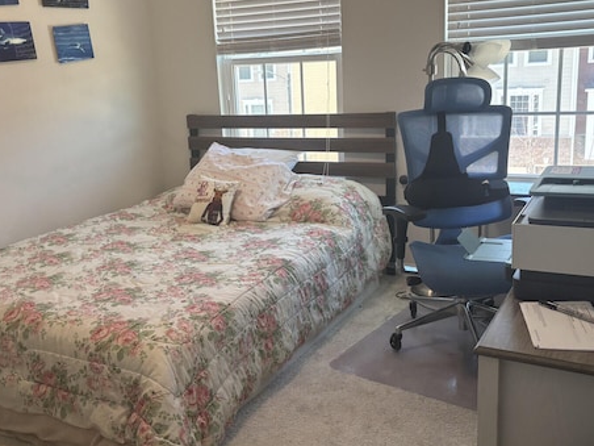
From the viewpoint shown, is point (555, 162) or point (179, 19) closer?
point (555, 162)

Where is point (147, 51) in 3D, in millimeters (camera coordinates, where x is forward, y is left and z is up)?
(4412, 1082, 1239)

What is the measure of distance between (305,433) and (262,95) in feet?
8.29

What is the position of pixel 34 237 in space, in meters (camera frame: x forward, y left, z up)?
(3.39, 1.46, -0.08)

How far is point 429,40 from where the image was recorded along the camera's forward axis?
3.63m

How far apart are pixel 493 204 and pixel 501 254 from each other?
112cm

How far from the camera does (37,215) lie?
3619mm

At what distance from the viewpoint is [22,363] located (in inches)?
89.6

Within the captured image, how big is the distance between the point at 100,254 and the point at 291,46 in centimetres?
189

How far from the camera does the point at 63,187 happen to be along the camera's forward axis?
3.78 m

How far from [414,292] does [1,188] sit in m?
2.34

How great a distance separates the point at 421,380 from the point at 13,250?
209cm

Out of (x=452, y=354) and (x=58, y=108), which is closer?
(x=452, y=354)

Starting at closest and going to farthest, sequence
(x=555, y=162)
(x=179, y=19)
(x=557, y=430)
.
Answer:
(x=557, y=430) < (x=555, y=162) < (x=179, y=19)

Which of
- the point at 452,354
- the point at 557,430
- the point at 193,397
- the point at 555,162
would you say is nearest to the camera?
the point at 557,430

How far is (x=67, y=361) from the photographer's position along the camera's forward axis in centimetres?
217

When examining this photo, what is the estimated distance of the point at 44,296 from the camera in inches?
96.4

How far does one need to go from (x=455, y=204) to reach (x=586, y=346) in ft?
5.82

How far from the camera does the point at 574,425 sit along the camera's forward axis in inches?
53.1

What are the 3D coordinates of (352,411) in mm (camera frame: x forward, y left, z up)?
(2519, -224, -756)

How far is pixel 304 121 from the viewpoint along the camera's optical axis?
159 inches

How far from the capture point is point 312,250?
3.02 meters
